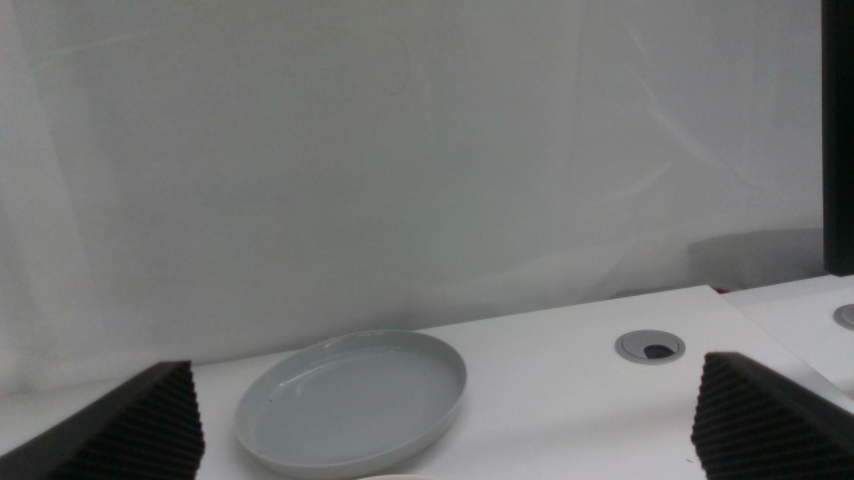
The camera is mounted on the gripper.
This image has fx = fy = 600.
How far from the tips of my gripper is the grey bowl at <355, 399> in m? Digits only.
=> 0.406
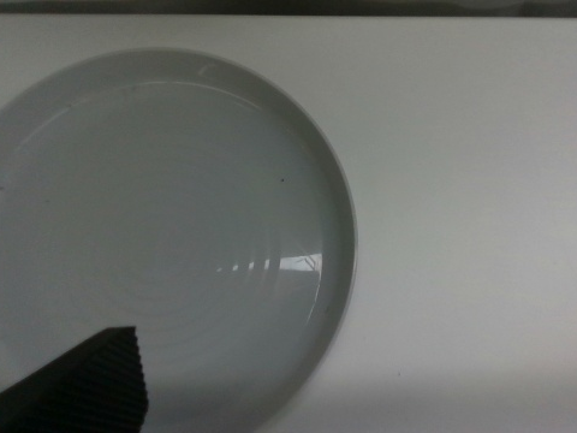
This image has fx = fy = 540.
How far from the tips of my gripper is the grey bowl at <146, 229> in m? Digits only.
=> 0.174
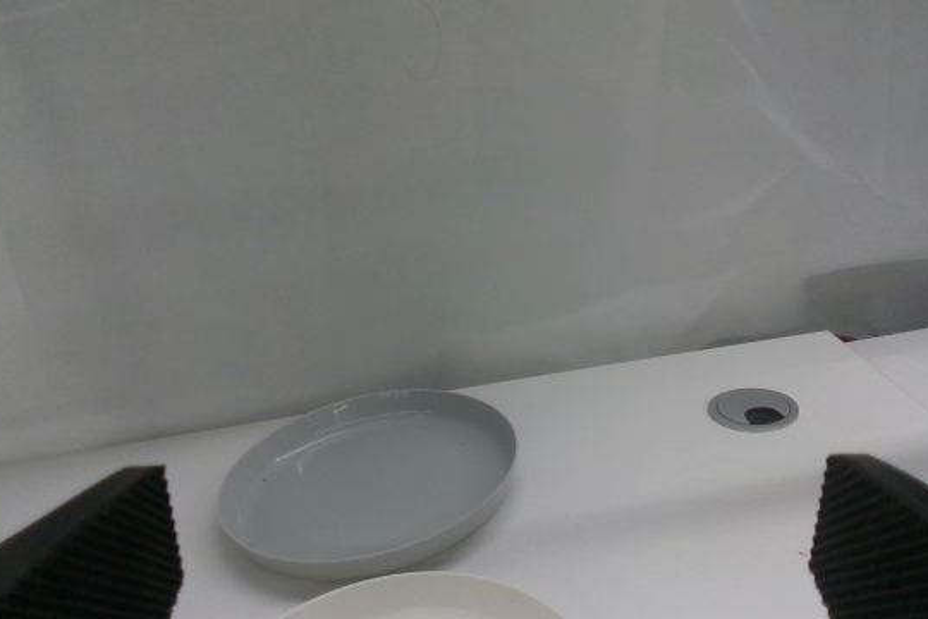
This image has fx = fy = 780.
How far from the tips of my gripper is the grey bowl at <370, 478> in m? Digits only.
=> 0.399
